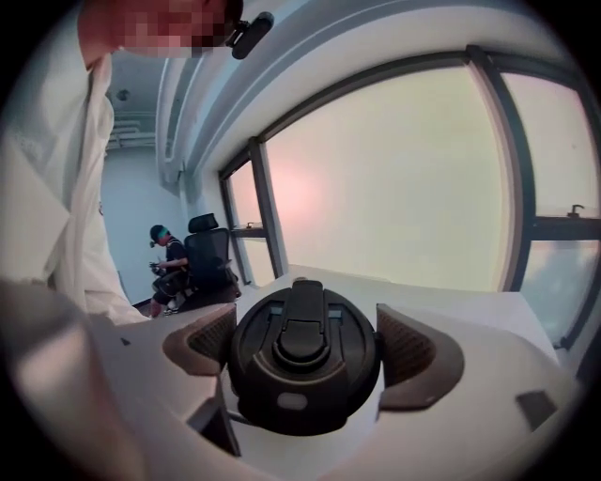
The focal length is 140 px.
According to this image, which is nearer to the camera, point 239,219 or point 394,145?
point 394,145

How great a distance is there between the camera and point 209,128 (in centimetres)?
107.4

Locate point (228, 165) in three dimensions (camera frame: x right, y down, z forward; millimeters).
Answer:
(-933, -920, 1593)

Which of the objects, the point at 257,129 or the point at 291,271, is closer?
the point at 291,271

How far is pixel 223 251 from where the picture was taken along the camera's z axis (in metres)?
1.35

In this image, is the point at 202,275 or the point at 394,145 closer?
the point at 394,145

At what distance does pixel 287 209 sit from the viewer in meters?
1.21

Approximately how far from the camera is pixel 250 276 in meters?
2.00

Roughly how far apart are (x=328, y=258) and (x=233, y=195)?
1.52 meters

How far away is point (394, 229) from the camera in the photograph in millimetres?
706

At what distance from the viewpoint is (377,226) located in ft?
2.51

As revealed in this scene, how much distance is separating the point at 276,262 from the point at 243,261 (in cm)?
88.6

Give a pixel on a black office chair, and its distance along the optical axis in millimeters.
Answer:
(209, 249), 1330 millimeters

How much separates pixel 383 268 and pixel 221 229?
1.50 meters

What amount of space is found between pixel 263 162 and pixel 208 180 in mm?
1066

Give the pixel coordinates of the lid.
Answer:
(303, 363)

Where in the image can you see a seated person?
[168, 259]

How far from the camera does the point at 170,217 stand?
1.98m

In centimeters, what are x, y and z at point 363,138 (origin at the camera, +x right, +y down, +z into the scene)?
(35.7, -56.9, 68.1)

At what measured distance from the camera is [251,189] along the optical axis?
1.45 metres
